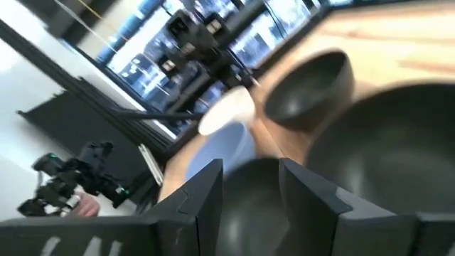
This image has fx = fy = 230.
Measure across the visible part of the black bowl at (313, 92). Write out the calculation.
Physical size: about 12.6 cm
Edge pixels: (274, 121), (350, 64)
Apparent size = sqrt((350 - 274)^2 + (121 - 64)^2) = 95 px
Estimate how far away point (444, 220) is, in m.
0.036
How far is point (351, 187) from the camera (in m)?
0.264
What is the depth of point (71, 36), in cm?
333.2
